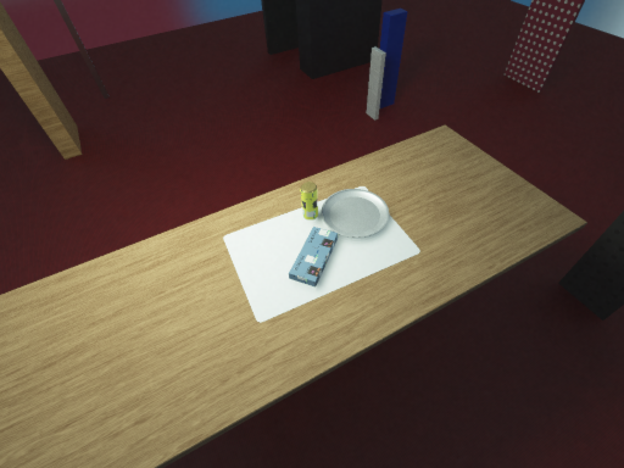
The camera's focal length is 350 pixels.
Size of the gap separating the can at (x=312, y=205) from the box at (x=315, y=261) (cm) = 5.1
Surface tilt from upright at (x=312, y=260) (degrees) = 90
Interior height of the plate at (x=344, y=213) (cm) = 1.3
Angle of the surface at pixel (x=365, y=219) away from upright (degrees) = 90
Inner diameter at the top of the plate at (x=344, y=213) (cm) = 22.1
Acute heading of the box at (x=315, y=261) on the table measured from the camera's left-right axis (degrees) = 68
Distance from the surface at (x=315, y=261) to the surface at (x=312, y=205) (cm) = 19.9
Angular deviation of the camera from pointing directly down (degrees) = 41
